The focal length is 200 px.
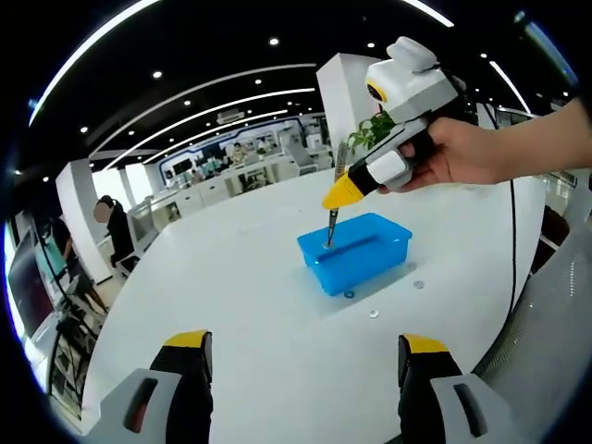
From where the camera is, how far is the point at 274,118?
467.5cm

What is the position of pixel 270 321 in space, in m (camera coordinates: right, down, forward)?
(-0.053, 0.121, 0.268)

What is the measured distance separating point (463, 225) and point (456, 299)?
251mm

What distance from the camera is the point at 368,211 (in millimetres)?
525

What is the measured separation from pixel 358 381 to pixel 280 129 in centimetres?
575.2

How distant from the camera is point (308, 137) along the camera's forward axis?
3197 mm

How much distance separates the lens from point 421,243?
348 mm

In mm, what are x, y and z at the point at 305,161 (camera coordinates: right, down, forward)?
(-10, -1038, 2451)

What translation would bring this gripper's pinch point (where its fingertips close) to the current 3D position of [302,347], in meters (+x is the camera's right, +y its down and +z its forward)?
(-0.009, 0.078, 0.105)

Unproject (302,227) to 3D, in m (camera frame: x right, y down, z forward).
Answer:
(-0.012, -0.033, 0.519)

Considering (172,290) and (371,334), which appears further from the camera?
(172,290)

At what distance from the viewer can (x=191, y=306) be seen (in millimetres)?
321

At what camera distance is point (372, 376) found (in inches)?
6.56

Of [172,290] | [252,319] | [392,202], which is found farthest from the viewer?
[392,202]

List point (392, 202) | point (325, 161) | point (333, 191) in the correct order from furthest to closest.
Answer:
point (325, 161)
point (392, 202)
point (333, 191)

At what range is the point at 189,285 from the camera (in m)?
0.39

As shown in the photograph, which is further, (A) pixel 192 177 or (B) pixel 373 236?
(A) pixel 192 177

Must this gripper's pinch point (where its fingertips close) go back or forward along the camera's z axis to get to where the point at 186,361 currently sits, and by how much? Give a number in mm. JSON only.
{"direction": "back", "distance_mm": 53}

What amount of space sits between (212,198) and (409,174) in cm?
263.6

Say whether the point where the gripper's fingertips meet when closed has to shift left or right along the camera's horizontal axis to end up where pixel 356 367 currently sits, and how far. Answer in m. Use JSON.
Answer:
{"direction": "right", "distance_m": 0.053}

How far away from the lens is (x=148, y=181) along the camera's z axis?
167.33 inches

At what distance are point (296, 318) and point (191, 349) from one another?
0.675 feet

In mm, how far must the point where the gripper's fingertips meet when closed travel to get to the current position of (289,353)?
134

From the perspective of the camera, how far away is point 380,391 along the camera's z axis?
14.7cm

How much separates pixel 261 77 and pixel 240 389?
14.672 feet

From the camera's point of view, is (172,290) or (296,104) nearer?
(172,290)

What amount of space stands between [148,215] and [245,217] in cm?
146.8
